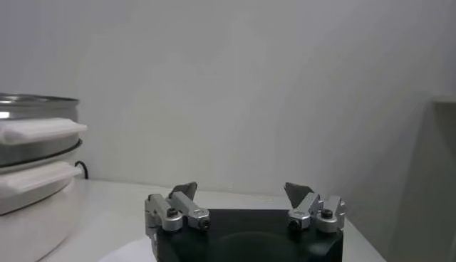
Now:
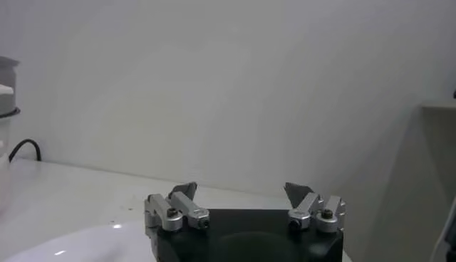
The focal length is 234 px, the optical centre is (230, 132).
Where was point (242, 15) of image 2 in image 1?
[256, 35]
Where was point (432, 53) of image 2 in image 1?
[438, 52]
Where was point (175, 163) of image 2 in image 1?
[206, 172]
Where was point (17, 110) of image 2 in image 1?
[80, 141]
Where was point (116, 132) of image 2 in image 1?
[151, 148]
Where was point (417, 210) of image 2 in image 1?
[437, 201]
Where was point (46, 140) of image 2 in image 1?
[93, 159]
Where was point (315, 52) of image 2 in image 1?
[325, 62]
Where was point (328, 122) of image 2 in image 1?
[343, 125]
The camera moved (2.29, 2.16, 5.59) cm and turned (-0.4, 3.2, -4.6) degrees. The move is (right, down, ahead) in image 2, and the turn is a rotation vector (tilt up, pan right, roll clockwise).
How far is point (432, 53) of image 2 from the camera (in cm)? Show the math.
Match in image 1: (438, 52)
Lens distortion: small
Without the rotation = (438, 52) rotated by (0.4, -3.2, 4.6) degrees = (422, 70)
Disparity in y = 70 − 53 = 17 px
Pixels from centre = 70 − 132 = -62 px
Depth = (focal length × move down − pixels from centre × move ahead) ÷ disparity = (234 × 2.16 − (-62) × 5.59) ÷ 17 = (505.44 − (-346.58)) ÷ 17 = 852.02 ÷ 17 = 50.1 cm
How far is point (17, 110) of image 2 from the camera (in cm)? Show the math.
Match in image 1: (80, 141)
Lens distortion: small
Without the rotation = (80, 141) rotated by (0.4, -3.2, 4.6) degrees = (61, 127)
Disparity in x = 61 − 17 = 44 px
Pixels from centre = 61 − 230 = -169 px
Depth = (focal length × move right − pixels from centre × move ahead) ÷ disparity = (234 × 2.29 − (-169) × 5.59) ÷ 44 = (535.86 − (-944.71)) ÷ 44 = 1480.57 ÷ 44 = 33.6 cm
